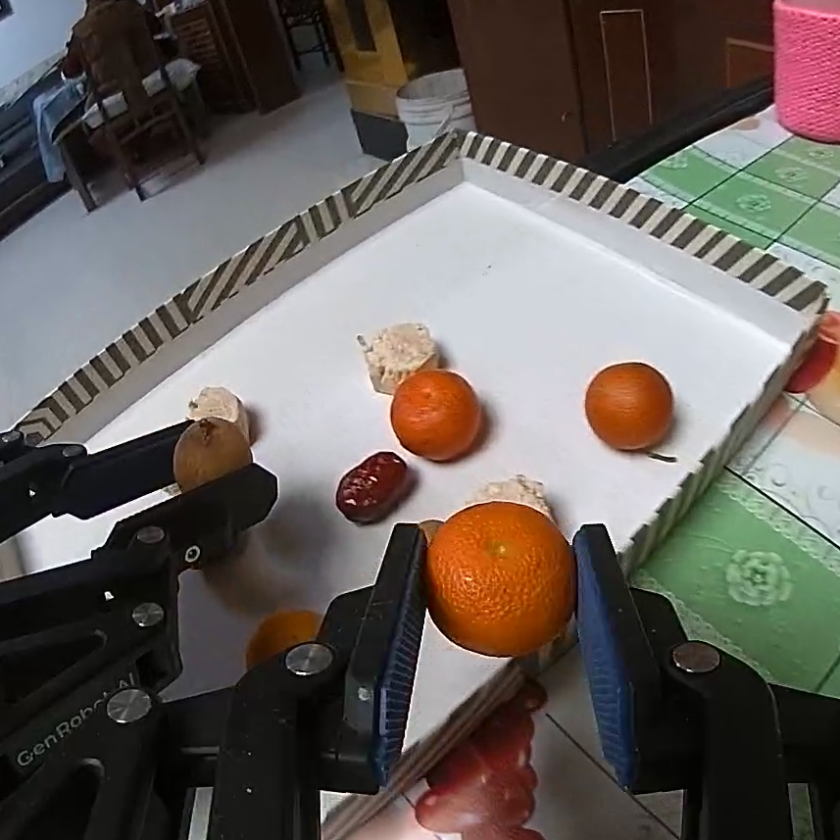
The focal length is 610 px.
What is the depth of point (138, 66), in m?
2.330
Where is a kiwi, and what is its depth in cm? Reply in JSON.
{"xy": [214, 448], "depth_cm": 16.4}
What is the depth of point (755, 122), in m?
0.396
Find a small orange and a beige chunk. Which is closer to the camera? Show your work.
Small orange: pixel (496, 568), depth ≈ 10.6 cm
Beige chunk: pixel (404, 351), depth ≈ 24.0 cm
Depths: 10.6 < 24.0
Closer to the camera: small orange
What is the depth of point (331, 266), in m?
0.308
